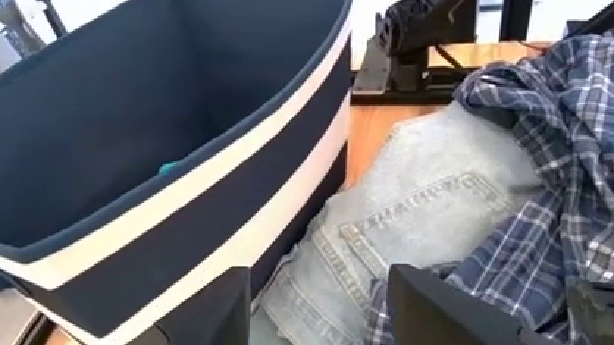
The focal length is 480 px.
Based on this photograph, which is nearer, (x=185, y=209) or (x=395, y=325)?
(x=395, y=325)

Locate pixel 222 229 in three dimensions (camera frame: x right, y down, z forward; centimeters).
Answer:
(-6.8, 4.6, 37.6)

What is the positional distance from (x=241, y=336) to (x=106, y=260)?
235mm

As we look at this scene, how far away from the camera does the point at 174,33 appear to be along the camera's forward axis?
0.604m

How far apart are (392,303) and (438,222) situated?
0.370 meters

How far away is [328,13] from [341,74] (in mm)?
69

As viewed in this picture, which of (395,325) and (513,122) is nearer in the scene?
(395,325)

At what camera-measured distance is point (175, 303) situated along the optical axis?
0.370 m

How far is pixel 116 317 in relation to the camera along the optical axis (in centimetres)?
32.4

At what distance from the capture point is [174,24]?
23.69 inches

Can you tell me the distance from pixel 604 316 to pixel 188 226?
27.4 cm

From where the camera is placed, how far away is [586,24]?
0.658 m

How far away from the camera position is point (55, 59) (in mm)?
495

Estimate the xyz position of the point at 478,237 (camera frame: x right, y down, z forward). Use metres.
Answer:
(0.158, 0.061, 0.452)

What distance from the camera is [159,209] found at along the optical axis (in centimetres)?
30.4

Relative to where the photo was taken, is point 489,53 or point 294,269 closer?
point 294,269

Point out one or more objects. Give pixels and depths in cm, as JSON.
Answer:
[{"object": "denim", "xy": [409, 235], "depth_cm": 45.0}, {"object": "navy bin", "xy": [85, 162], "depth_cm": 53.3}]

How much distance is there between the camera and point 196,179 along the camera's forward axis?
0.318m
